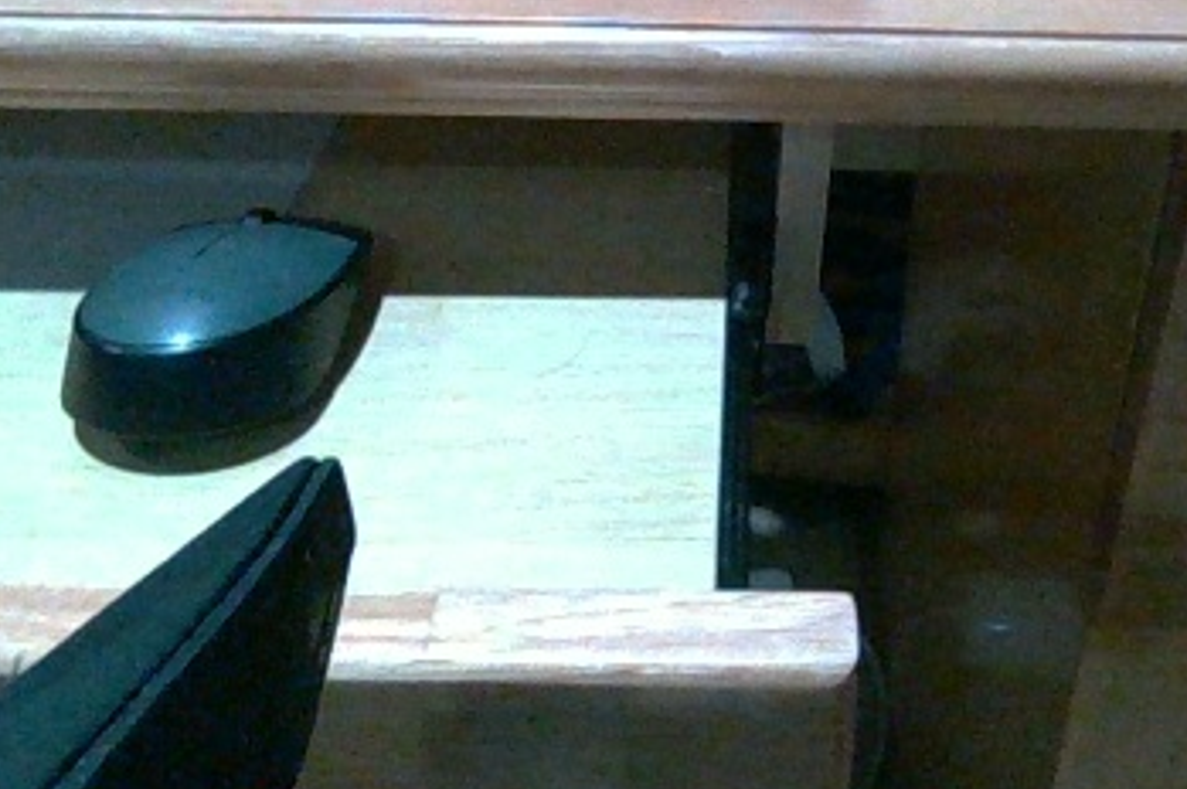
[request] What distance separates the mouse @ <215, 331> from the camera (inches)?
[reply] Estimated at 12.1 in.
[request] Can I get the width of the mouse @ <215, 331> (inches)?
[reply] I'd estimate 2.4 in.
